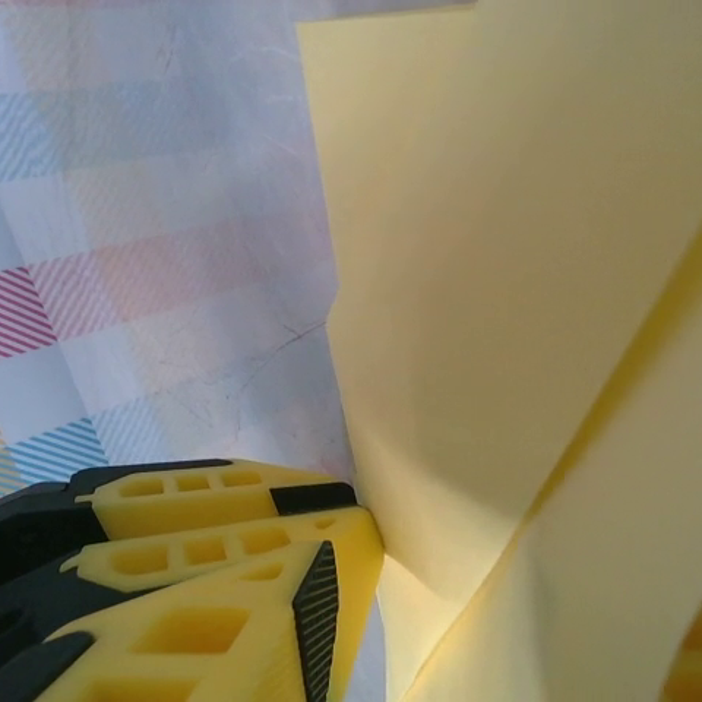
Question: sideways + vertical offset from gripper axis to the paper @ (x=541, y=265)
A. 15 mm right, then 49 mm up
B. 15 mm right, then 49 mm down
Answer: A

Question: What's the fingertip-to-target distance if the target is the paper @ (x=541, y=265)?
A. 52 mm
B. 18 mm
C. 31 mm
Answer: A

